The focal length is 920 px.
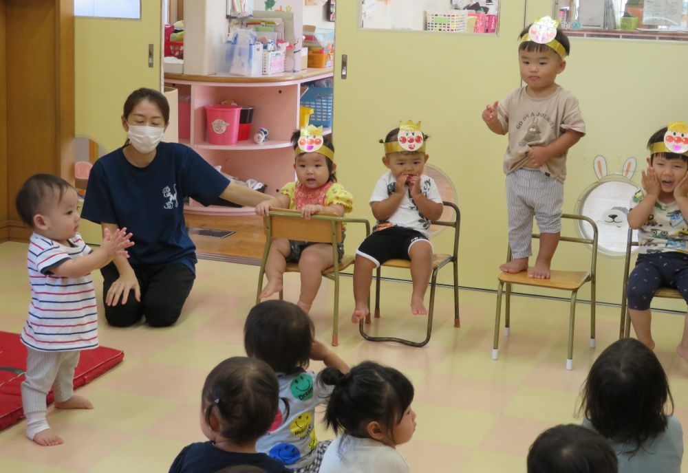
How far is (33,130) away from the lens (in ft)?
18.2

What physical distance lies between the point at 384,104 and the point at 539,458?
11.6ft

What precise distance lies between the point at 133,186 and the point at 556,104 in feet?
6.54

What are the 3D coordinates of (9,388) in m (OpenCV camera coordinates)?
(-1.23, 0.56, 3.38)

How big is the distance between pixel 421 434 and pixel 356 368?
3.99 ft

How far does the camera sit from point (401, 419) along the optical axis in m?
2.08

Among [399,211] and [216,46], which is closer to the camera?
[399,211]

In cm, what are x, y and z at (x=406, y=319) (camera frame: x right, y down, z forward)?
(31, 41, 453)

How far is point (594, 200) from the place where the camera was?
186 inches

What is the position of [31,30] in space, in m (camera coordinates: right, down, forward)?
(-1.84, -1.21, 5.42)

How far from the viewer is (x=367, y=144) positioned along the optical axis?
506cm

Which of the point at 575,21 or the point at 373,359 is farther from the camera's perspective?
the point at 575,21

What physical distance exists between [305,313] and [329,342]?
5.62ft

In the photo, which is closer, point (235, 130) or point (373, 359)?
point (373, 359)

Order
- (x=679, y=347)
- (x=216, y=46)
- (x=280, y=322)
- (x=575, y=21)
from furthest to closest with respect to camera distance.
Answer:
(x=216, y=46), (x=575, y=21), (x=679, y=347), (x=280, y=322)

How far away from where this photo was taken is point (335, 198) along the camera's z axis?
4258mm

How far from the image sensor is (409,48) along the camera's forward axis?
4.90m

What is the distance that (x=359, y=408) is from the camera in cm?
206

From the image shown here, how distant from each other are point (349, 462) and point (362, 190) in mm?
3169

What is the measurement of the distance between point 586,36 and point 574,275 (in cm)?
128

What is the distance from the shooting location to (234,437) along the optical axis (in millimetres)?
1962

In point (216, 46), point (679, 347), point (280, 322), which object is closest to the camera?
point (280, 322)

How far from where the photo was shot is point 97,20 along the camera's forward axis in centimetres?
541
